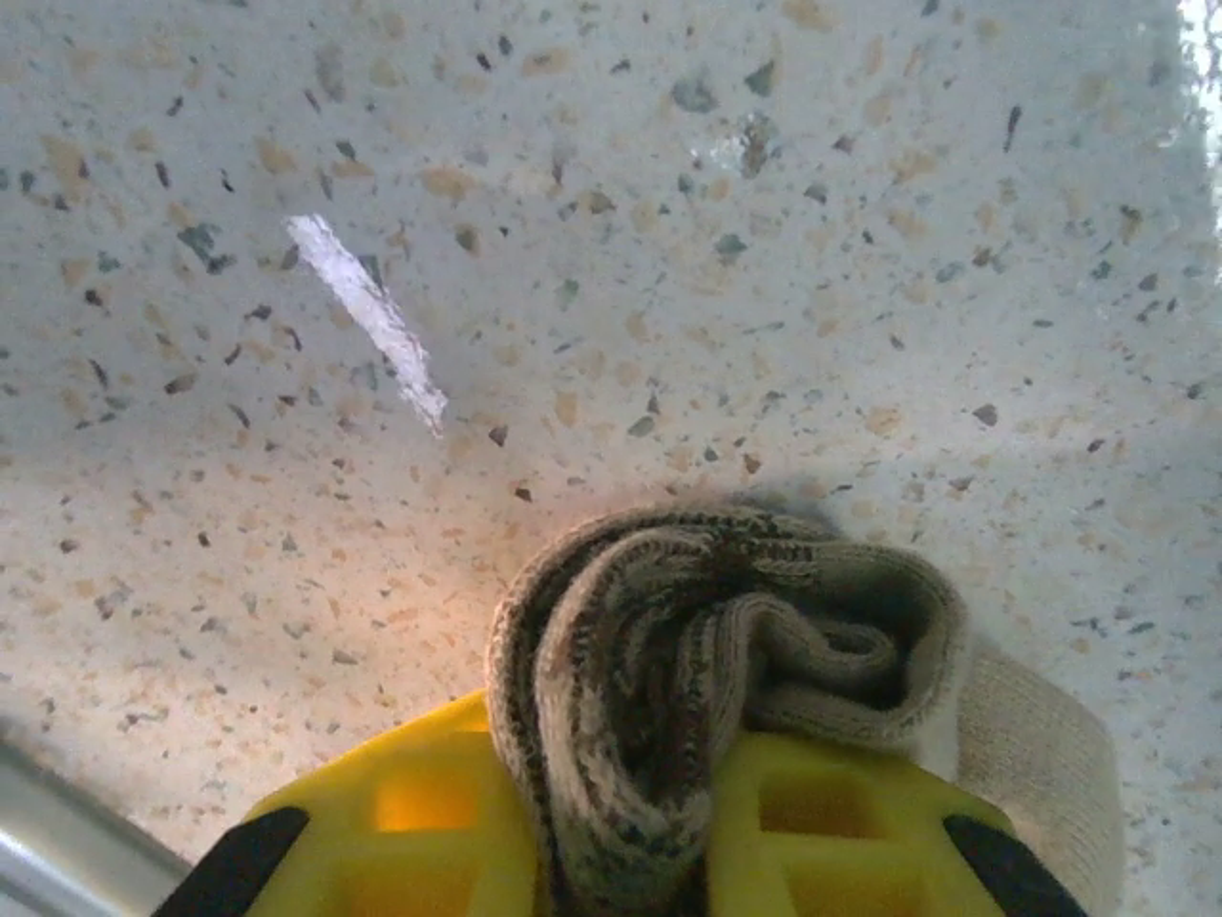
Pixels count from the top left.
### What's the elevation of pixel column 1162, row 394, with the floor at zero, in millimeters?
0 mm

